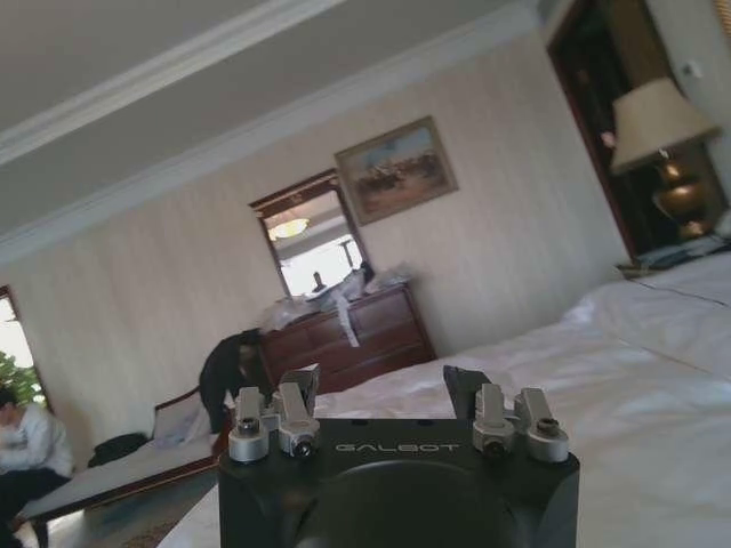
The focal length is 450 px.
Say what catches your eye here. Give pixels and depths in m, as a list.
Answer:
- bed [651,387]: 0.709 m

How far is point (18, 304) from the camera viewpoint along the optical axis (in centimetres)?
398.9

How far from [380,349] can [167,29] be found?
230.0 centimetres

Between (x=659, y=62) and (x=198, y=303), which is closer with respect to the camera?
(x=659, y=62)

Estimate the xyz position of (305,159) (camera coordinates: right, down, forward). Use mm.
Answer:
(-441, -957, 3610)

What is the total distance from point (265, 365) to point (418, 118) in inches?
87.02

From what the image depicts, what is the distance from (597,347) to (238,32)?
255.5cm

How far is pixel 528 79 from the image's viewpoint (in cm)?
336.6

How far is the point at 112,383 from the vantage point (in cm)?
387.3

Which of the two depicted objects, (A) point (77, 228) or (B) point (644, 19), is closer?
(B) point (644, 19)

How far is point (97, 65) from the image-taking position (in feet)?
8.17

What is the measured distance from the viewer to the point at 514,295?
3.41 meters

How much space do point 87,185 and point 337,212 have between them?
203.8 centimetres

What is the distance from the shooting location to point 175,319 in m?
3.78

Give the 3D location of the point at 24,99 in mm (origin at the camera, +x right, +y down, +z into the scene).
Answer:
(-1920, -1019, 2536)

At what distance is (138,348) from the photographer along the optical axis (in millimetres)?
3832

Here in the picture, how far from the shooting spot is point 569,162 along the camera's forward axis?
10.958 feet

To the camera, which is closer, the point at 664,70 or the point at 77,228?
the point at 664,70
